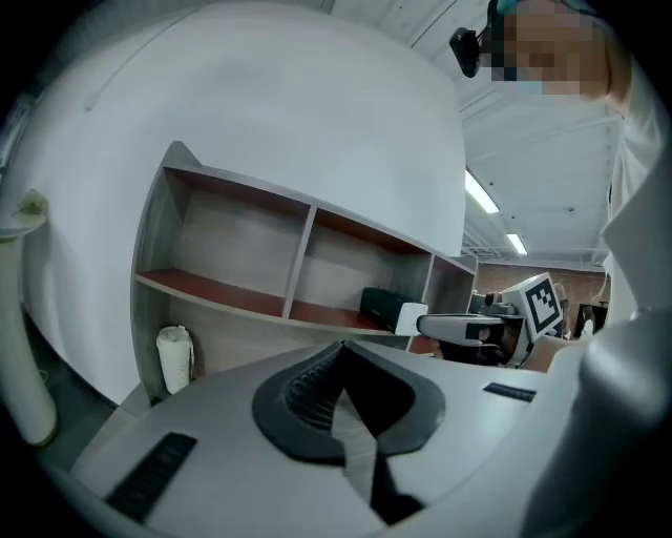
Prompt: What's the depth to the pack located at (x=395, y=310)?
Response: 32.1 cm

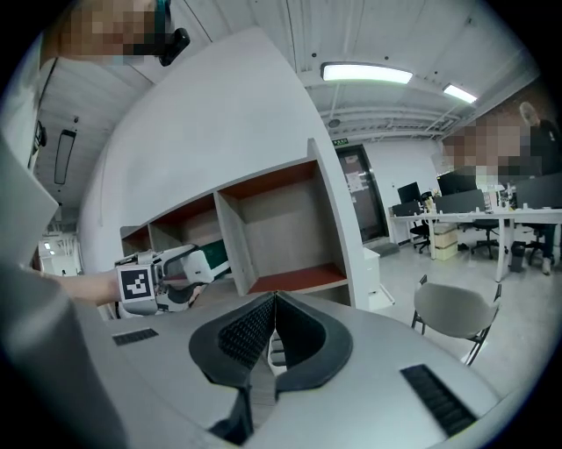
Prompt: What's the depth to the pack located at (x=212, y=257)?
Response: 26.6 cm

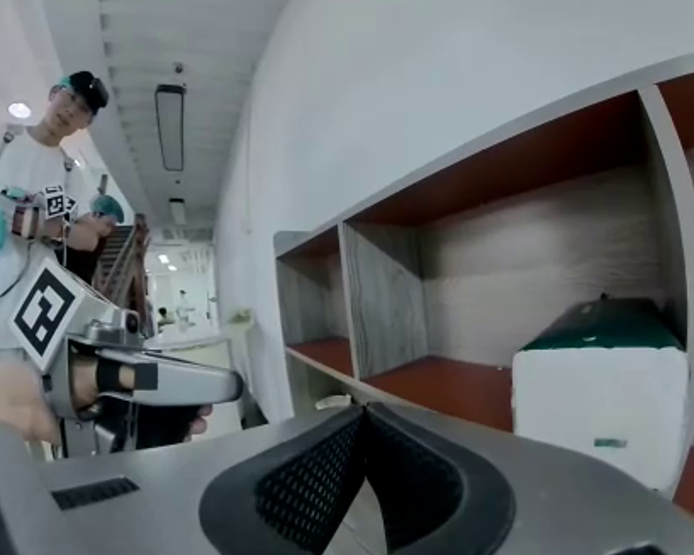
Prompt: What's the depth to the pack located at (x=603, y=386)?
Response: 7.7 cm

